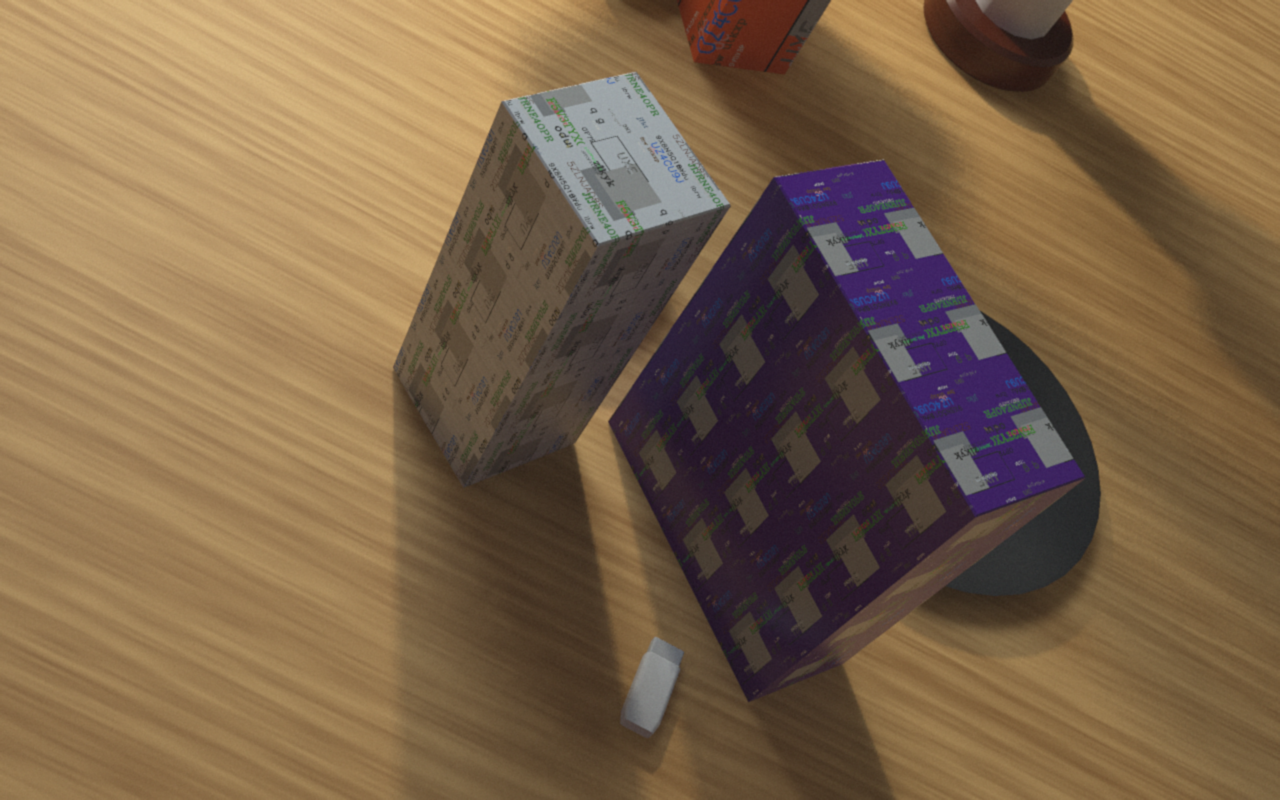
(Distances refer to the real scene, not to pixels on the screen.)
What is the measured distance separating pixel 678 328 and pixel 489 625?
0.17 meters

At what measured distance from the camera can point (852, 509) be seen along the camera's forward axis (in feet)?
1.93

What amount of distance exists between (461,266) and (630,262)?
0.319ft

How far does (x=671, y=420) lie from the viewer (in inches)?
27.33

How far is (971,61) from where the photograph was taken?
1027mm

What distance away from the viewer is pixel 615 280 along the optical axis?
574 millimetres

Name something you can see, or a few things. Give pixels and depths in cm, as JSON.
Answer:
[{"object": "plug", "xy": [651, 688], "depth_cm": 66.4}]

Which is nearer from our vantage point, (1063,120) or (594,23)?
(594,23)

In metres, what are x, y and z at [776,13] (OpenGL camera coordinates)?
(0.090, 0.254, -0.905)

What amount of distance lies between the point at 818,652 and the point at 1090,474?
0.925 feet

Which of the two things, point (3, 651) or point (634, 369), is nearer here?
point (3, 651)

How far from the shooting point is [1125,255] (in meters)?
0.99

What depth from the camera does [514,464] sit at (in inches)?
27.84

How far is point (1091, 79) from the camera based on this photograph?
1.10 m

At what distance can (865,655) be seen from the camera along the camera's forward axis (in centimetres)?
73.1

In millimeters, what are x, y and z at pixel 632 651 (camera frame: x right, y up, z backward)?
(-4, -125, -682)

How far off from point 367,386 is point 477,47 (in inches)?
10.59

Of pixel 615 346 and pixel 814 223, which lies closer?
pixel 814 223
